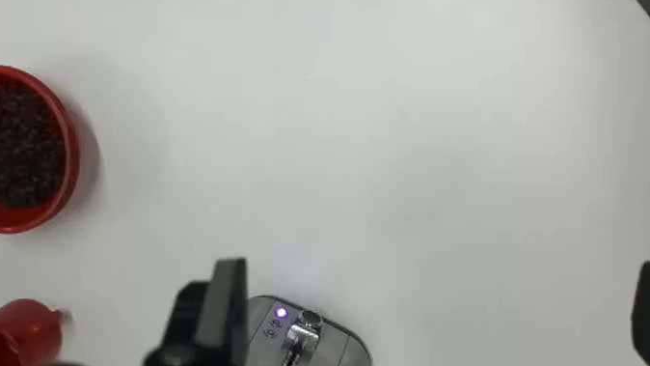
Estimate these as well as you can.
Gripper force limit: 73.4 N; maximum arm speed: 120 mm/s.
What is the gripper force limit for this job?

73.4 N

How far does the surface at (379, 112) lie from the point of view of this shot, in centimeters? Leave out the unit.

65.9

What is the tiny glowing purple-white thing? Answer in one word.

light

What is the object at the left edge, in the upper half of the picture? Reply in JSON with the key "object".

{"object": "bowl"}

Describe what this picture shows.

A plain white surface seen from above, with a red container of dark bits and a shiny red object on the left, a grey device with a glowing light at the bottom, and dark blurry parts at the edges.

